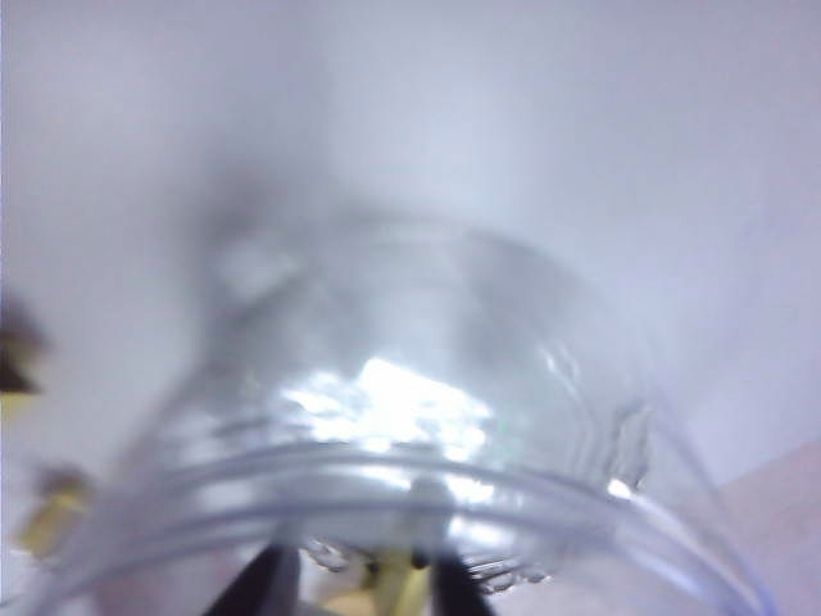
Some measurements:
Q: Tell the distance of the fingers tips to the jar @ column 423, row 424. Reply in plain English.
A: Distance from the fingertips to the jar @ column 423, row 424: 0.032 metres.
